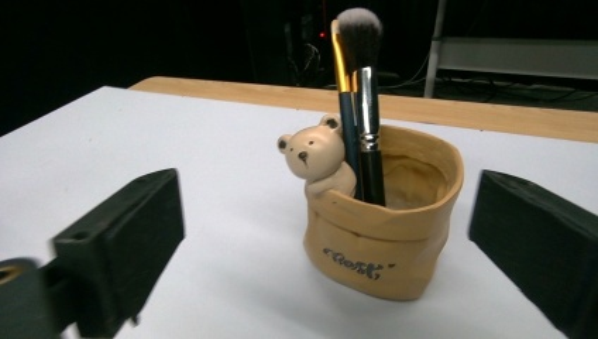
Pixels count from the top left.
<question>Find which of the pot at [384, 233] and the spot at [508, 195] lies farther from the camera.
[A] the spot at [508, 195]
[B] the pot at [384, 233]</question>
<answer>[B]</answer>
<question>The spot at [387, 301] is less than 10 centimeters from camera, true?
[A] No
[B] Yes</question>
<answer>[A]</answer>
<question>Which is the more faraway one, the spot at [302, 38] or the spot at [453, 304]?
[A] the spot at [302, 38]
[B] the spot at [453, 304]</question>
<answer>[A]</answer>
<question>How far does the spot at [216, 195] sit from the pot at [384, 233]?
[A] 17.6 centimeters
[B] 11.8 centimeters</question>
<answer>[A]</answer>
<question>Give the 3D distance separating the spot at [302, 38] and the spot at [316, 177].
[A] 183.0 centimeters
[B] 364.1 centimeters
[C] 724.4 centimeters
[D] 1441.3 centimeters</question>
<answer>[A]</answer>
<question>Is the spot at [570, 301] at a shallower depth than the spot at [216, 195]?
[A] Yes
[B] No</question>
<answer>[A]</answer>
